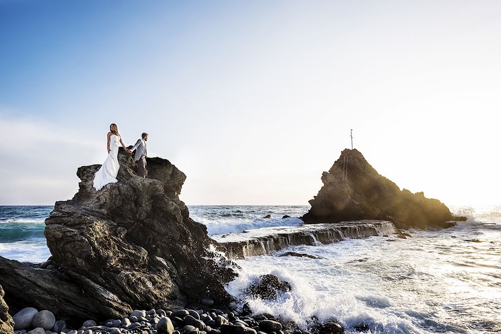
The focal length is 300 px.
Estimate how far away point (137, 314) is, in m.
6.803
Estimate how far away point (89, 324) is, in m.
6.344
